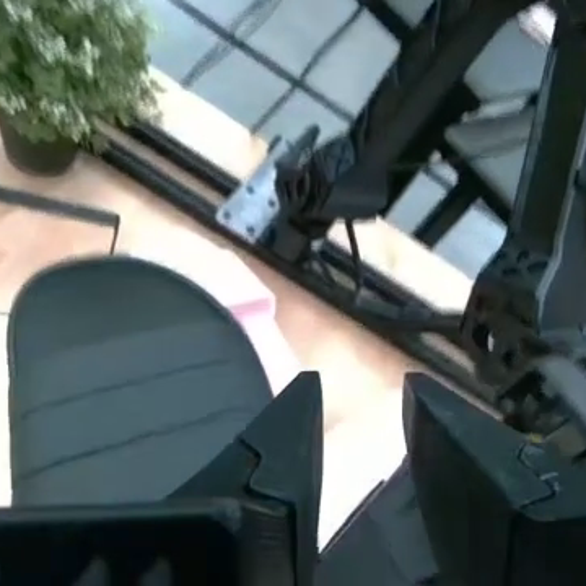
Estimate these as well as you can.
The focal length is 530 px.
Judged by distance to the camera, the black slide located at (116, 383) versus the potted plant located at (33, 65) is closer.
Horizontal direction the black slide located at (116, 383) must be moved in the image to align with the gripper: right.
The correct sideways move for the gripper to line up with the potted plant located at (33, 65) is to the left.
